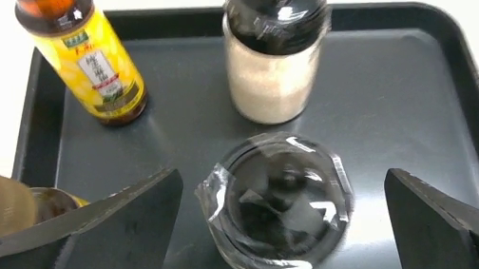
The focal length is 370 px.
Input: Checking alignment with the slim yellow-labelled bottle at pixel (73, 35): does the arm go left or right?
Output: left
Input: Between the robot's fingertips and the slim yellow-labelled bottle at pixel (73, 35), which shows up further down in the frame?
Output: the robot's fingertips
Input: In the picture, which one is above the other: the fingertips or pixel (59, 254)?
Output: the fingertips
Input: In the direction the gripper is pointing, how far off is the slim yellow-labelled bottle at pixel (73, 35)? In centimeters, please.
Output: 7.9
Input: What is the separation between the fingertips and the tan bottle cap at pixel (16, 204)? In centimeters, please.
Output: 8.9
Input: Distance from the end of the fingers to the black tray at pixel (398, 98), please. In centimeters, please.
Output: 19.1
